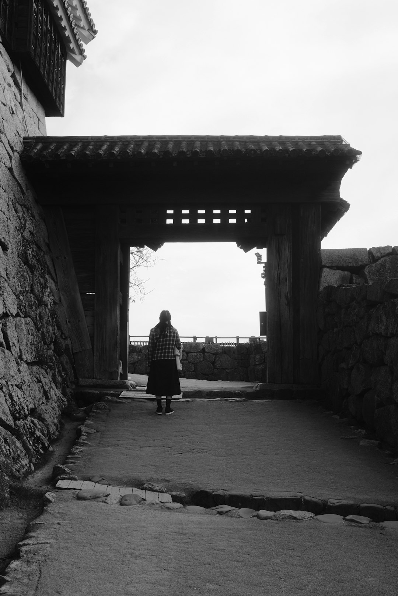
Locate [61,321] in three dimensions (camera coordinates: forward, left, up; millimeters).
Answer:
(9664, 2604, -443)

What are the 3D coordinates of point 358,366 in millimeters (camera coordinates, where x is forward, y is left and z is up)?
(7535, -2356, -1014)

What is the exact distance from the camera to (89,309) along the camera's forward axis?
9.95 meters

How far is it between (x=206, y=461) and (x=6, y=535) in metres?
2.54

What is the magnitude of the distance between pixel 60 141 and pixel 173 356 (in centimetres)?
502

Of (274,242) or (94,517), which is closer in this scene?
(94,517)

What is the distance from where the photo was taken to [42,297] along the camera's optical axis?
29.7ft

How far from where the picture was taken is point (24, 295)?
27.0 feet

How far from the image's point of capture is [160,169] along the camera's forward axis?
381 inches

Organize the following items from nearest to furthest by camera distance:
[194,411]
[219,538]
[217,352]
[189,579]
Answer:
[189,579]
[219,538]
[194,411]
[217,352]

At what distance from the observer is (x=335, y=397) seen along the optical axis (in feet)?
28.1

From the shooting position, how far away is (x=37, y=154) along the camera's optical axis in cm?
938

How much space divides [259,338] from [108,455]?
37.8ft

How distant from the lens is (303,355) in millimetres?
9586

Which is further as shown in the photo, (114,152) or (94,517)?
(114,152)

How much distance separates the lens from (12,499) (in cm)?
493

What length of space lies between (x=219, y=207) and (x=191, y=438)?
4847mm

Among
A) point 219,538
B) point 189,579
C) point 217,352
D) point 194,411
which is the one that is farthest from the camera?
point 217,352

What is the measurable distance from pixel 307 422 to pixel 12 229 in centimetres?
560

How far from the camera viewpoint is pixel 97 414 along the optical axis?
26.8ft

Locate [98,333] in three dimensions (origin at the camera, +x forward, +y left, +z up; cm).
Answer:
(984, 193, -69)

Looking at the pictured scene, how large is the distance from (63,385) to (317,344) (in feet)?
15.4
